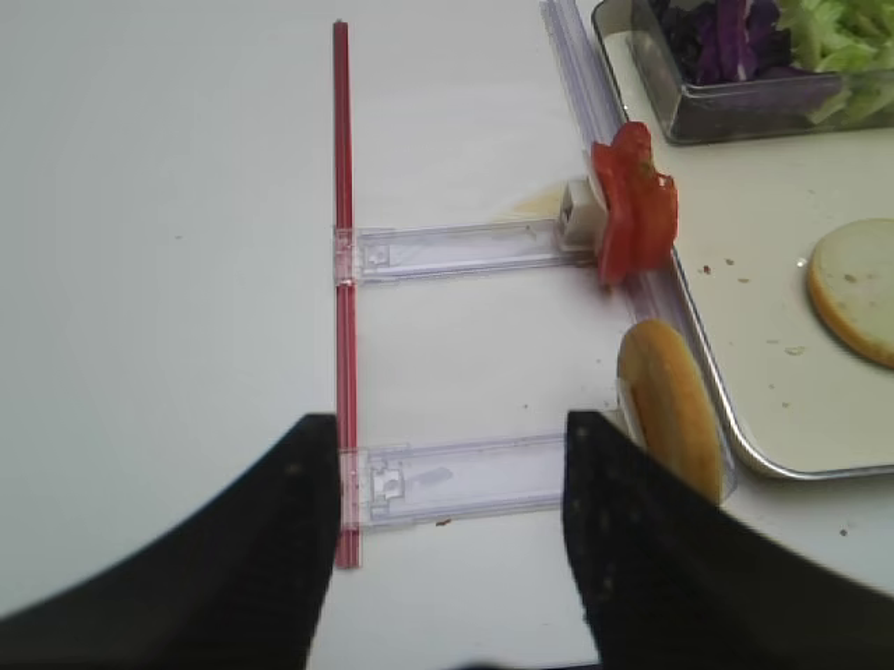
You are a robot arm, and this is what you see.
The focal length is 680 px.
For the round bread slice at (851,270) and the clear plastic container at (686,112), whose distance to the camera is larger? clear plastic container
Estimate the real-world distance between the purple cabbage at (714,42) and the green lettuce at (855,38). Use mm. 93
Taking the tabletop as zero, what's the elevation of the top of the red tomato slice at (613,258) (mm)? 57
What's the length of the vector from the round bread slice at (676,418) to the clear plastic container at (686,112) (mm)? 251
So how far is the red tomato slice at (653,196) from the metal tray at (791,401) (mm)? 127
